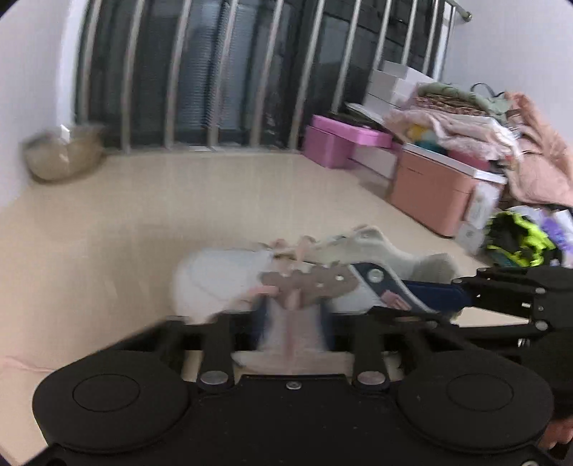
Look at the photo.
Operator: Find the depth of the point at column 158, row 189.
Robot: Approximately 45.2 cm
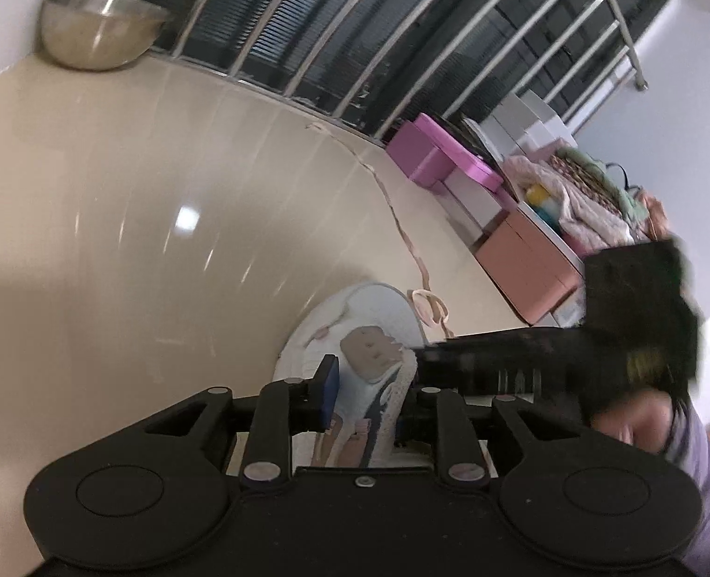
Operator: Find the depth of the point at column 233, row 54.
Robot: Approximately 54.4 cm
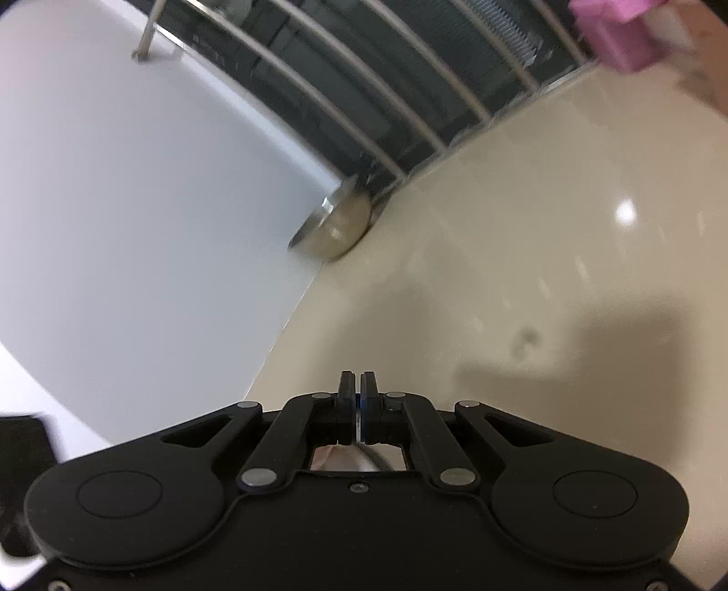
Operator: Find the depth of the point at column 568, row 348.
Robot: Approximately 19.3 cm
